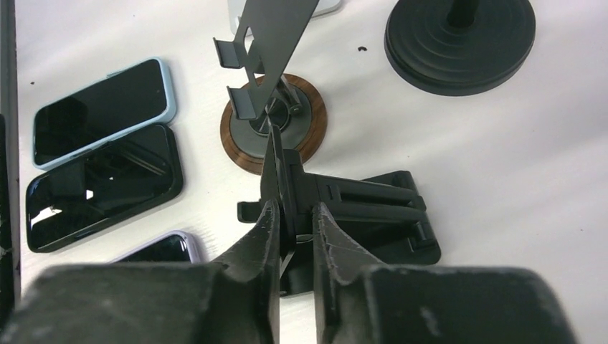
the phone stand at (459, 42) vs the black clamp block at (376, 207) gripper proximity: black clamp block
